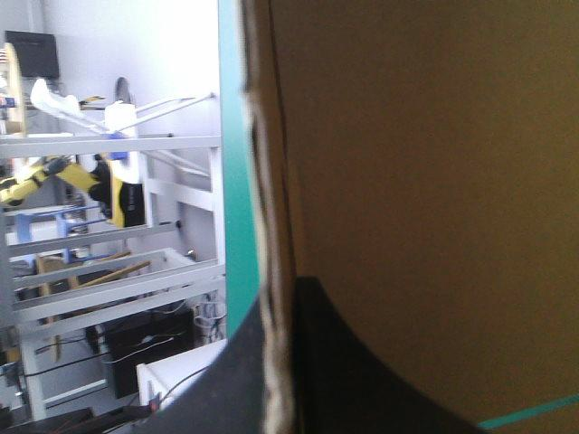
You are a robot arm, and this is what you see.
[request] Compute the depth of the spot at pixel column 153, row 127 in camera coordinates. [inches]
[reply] Estimated at 109.5 inches.
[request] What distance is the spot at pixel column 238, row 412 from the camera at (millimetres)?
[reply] Around 62 millimetres.
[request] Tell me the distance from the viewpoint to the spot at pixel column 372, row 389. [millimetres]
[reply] Close to 68 millimetres.
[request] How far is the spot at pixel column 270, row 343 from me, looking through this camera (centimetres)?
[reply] I'd estimate 8.4 centimetres.
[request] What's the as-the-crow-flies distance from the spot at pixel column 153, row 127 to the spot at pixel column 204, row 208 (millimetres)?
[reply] approx 860 millimetres
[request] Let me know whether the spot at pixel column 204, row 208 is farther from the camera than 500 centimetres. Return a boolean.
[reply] False
